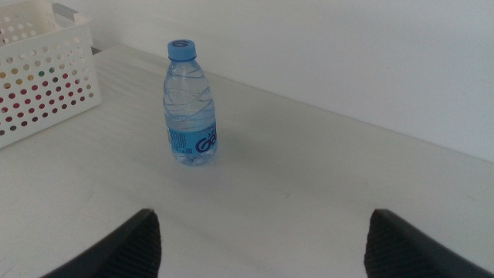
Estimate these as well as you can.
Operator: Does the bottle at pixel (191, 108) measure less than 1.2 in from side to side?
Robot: nope
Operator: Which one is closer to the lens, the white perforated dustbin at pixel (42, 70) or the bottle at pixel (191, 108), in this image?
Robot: the bottle
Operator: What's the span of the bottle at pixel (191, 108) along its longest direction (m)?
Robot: 0.166 m
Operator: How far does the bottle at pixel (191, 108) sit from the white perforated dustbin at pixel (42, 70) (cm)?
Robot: 24.3 cm
